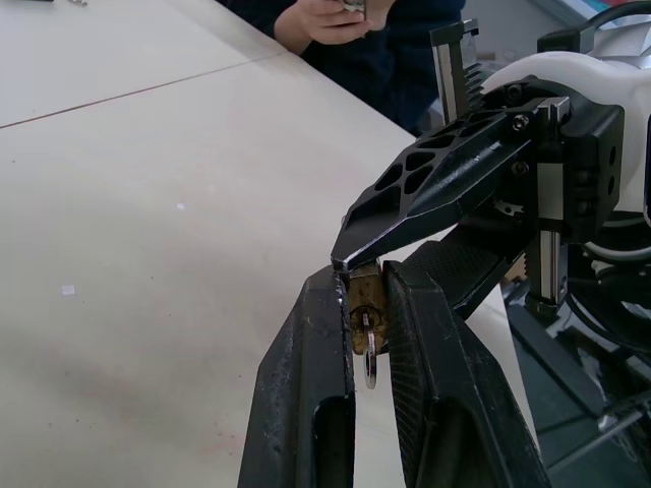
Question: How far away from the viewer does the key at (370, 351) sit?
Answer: 95 millimeters

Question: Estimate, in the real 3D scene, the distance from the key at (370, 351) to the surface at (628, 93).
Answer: 108 millimeters

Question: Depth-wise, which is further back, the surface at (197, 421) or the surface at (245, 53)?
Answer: the surface at (245, 53)

